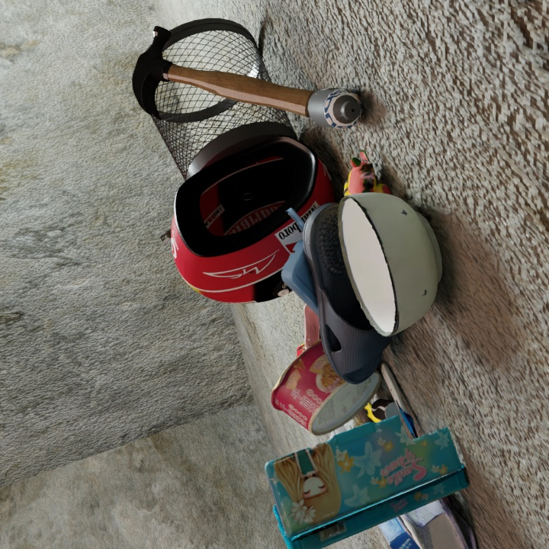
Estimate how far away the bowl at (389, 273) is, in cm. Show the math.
Edge pixels: (363, 192), (405, 329)
Physical span ≈ 15.1 cm
Span in pixels = √((405 - 363)² + (329 - 192)²) = 143 px
Focal length ≈ 700 px
Distance from the camera = focal length × physical span / span in pixels = 700 × 15.1 / 143 = 73.9 cm
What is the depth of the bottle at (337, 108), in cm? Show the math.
Edge pixels: (306, 108), (362, 108)
Physical span ≈ 6.5 cm
Span in pixels = 362 - 306 = 56 px
Distance from the camera = focal length × physical span / span in pixels = 700 × 6.5 / 56 = 81.2 cm
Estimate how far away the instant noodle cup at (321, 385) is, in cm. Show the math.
Edge pixels: (290, 364), (361, 410)
Physical span ≈ 13.0 cm
Span in pixels = √((361 - 290)² + (410 - 364)²) = 85 px
Distance from the camera = focal length × physical span / span in pixels = 700 × 13.0 / 85 = 107.1 cm
